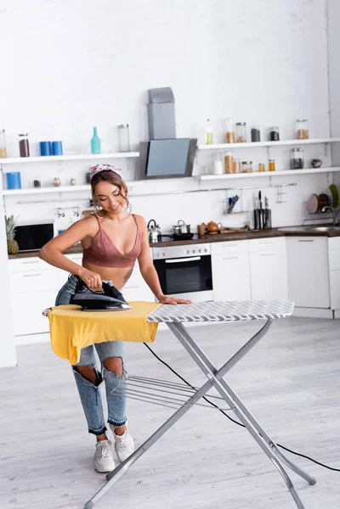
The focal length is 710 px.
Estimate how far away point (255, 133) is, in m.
7.668
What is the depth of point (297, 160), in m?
7.875
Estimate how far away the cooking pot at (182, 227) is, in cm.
739.5
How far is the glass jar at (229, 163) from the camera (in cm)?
759.4
